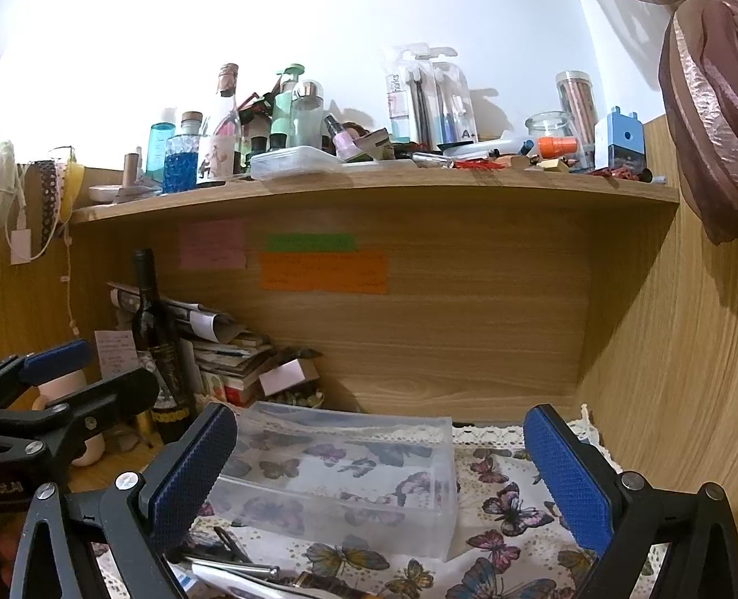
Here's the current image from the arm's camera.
camera depth of the spot at pixel [543, 502]	30 cm
depth to the spot at pixel [499, 433]	43 cm
the spot at pixel [426, 165] depth estimate	27 cm
viewer distance to the spot at pixel [225, 129]	34 cm
the spot at pixel [203, 52] depth (from camera)	50 cm
the spot at pixel [421, 437] vs the spot at pixel [281, 133] depth delta	8 cm
